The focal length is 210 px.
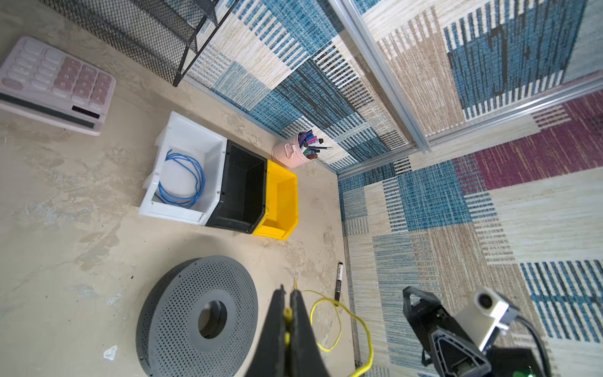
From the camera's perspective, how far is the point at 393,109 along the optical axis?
2.270ft

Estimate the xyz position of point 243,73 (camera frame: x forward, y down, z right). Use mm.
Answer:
(574, -277, -124)

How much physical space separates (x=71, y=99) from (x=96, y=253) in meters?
0.238

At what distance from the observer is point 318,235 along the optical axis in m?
0.779

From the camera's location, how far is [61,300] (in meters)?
0.295

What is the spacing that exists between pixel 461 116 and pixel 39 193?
1043mm

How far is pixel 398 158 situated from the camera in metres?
0.890

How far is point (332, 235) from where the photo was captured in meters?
0.851

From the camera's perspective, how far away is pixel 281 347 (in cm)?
6.5

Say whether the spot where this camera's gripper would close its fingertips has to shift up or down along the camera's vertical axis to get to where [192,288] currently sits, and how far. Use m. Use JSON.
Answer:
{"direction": "down", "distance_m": 0.118}

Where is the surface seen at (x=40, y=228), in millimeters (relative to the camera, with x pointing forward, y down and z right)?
(298, 62, -353)

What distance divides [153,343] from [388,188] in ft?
2.861

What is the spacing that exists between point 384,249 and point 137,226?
81.2 cm

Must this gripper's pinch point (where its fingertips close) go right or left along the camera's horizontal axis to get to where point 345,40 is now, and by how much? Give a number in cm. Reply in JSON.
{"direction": "right", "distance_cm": 13.4}

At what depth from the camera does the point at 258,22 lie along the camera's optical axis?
0.466m

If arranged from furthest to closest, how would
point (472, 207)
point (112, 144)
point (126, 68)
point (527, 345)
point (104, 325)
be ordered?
point (472, 207), point (527, 345), point (126, 68), point (112, 144), point (104, 325)

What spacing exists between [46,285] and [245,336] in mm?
309

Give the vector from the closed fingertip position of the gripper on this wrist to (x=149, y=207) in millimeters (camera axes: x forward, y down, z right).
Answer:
(274, -10, -242)

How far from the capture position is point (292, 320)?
7.5cm

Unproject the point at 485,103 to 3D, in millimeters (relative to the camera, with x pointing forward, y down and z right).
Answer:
(655, -228, 612)

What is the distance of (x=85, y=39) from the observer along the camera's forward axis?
0.401 metres

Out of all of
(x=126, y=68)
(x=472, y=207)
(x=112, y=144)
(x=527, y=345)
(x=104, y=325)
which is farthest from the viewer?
(x=472, y=207)

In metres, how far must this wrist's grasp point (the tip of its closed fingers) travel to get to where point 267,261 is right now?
0.508

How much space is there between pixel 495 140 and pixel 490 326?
61.6 centimetres

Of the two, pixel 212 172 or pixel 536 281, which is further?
pixel 536 281

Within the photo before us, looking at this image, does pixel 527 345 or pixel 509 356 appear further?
pixel 527 345

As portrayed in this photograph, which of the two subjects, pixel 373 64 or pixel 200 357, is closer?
pixel 200 357
